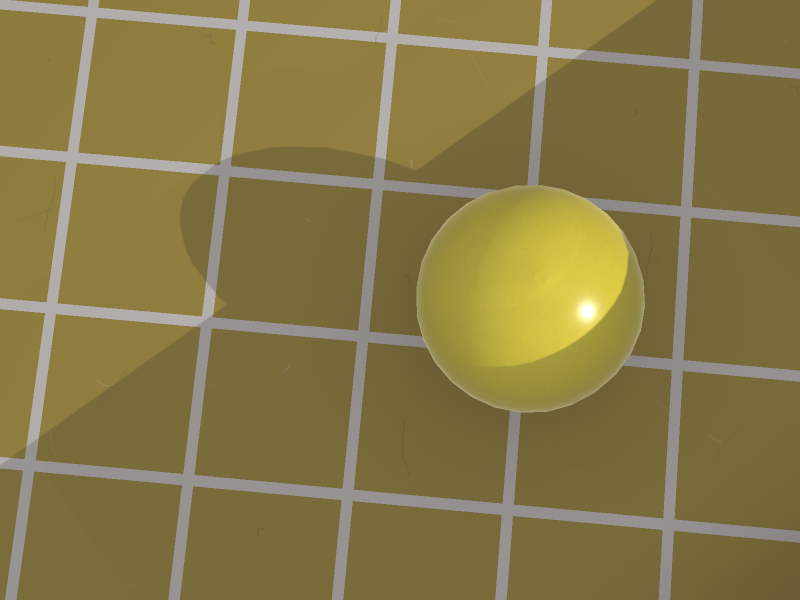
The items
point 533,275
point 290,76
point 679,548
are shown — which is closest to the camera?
point 533,275

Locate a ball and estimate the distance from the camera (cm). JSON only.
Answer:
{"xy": [530, 298], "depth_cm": 29.6}

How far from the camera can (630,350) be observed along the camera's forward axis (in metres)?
0.32

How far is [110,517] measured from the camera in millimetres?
344

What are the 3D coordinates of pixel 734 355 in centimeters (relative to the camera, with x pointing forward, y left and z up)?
(35.1, -9.0, -1.5)

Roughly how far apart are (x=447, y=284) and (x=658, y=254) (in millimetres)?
78

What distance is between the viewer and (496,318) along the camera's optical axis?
29.8cm

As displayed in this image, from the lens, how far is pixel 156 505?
344 mm

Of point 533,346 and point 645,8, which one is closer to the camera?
point 533,346

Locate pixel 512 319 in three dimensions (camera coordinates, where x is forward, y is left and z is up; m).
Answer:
(0.297, -0.026, -0.004)

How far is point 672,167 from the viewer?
1.179ft

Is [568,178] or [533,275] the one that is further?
[568,178]

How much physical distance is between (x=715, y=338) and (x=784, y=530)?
0.05 m

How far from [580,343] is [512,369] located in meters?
0.02

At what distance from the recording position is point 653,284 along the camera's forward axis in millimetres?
354

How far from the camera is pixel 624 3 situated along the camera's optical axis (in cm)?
36.8

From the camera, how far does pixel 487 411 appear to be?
1.142 feet

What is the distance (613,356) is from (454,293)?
41 mm
